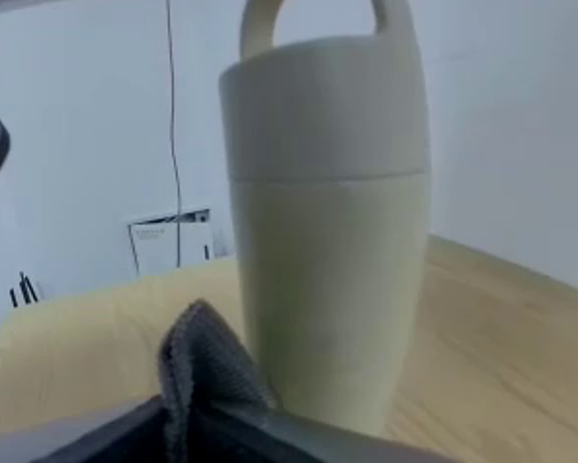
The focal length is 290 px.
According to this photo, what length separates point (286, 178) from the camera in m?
0.069

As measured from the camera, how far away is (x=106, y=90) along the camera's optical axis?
711 mm

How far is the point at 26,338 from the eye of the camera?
205 millimetres

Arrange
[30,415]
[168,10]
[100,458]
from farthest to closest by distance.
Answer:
1. [168,10]
2. [30,415]
3. [100,458]

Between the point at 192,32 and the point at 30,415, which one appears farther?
the point at 192,32

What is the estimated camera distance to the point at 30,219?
26.16 inches

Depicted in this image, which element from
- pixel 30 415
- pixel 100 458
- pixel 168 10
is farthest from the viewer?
pixel 168 10

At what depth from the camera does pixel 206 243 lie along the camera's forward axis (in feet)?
2.785

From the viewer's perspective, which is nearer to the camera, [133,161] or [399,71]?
[399,71]

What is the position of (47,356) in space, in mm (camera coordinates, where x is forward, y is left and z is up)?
(188, 207, -115)

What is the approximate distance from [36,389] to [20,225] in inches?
31.92

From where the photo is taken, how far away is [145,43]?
2.429 ft

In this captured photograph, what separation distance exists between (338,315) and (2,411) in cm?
24.4

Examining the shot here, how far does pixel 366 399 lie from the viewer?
106 millimetres

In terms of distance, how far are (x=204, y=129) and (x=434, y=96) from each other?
27.37 inches

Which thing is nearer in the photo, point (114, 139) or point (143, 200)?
point (114, 139)

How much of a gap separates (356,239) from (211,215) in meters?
0.964

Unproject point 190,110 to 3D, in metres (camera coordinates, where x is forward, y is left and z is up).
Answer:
(0.864, 0.288, 0.389)

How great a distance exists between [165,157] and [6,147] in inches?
34.00

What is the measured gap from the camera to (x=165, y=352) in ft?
0.290

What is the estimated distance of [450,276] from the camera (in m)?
0.343

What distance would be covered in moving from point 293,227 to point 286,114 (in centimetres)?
2.6

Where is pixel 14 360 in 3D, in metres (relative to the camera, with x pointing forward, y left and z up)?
(0.174, 0.241, -0.121)
